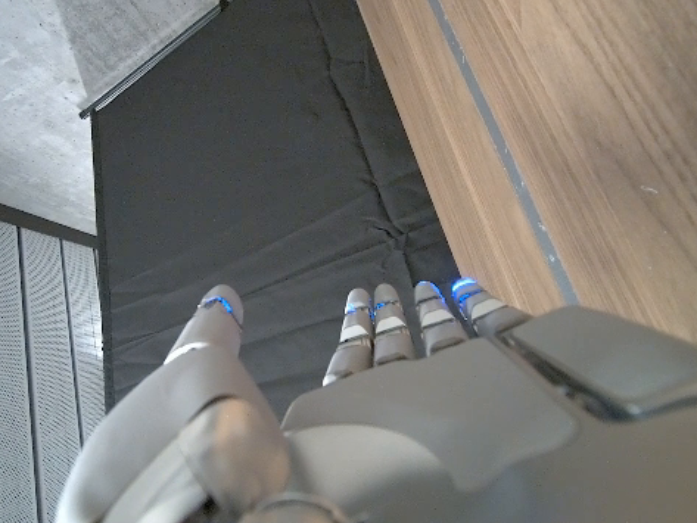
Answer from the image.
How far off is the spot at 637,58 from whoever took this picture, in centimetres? About 16.1 centimetres from the camera.
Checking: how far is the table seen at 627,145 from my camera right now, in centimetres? Depth: 17.8 centimetres.
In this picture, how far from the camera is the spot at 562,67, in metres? 0.204 metres from the camera.
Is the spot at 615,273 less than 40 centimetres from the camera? yep
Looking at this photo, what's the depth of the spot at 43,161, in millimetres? It's roughly 1119 millimetres from the lens.
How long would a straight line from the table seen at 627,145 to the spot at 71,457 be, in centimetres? About 175.7 centimetres, straight-line.
